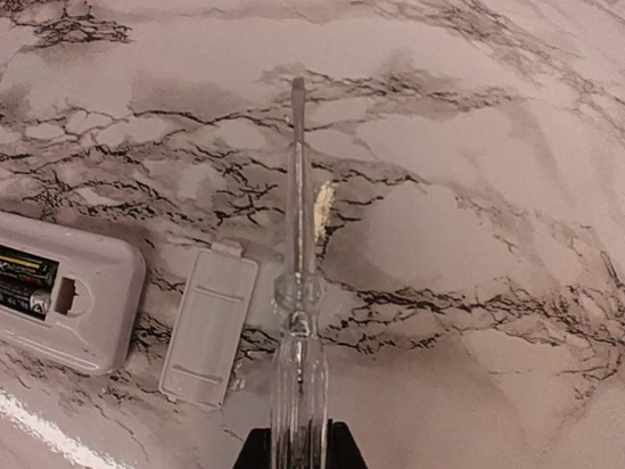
Between the remote control near [40, 298] and point [526, 212], the one that comes first in depth is the remote control near [40, 298].
Relative to the camera, point [334, 318] sits at a depth of 13.9 cm.
In the depth comparison of point [453, 17] and point [304, 247], the closer one is point [304, 247].
Point [159, 54] appears at a camera distance of 16.2 cm.
The camera sees point [278, 376] at a depth of 13.1 cm.
The straight-line distance between the remote control near [40, 298] and point [159, 54] is 12.1 cm.
